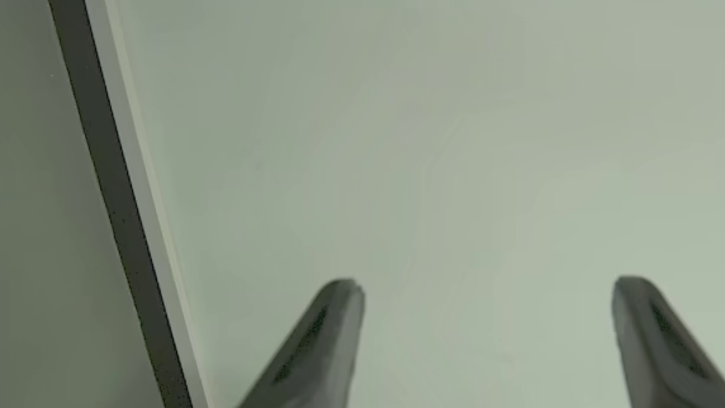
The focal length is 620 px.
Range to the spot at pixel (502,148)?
about 25.6 inches

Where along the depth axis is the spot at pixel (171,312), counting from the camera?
about 32.6 inches

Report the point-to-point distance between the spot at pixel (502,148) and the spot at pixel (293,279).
about 12.0 inches

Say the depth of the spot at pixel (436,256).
about 28.4 inches

